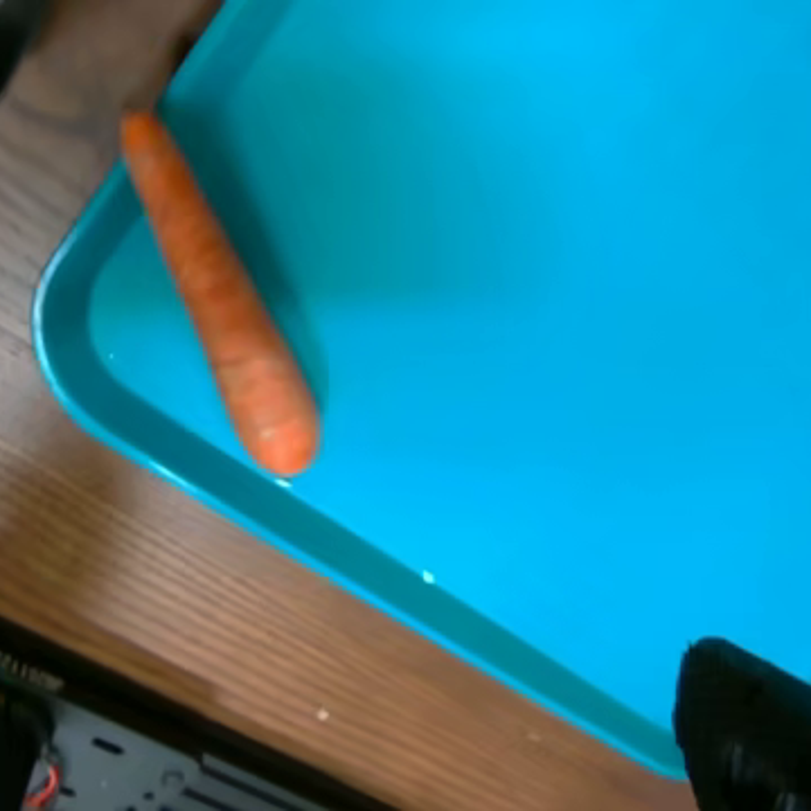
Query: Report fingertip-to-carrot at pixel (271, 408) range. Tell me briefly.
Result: Looks like 14.5 centimeters.
